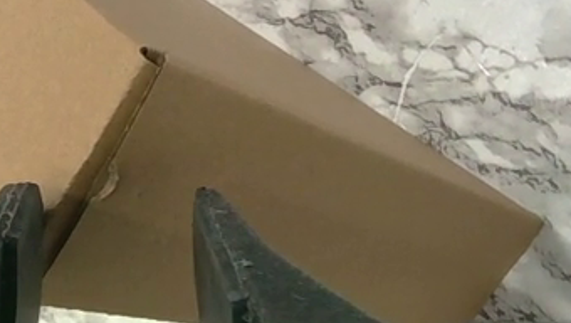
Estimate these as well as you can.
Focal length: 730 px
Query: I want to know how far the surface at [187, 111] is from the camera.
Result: around 14.8 cm
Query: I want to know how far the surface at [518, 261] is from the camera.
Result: around 27.7 cm
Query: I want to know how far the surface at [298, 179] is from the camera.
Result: around 18.0 cm
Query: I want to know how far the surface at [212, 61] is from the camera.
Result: around 17.3 cm
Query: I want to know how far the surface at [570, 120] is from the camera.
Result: around 27.6 cm
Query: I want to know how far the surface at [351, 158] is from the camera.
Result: around 18.8 cm
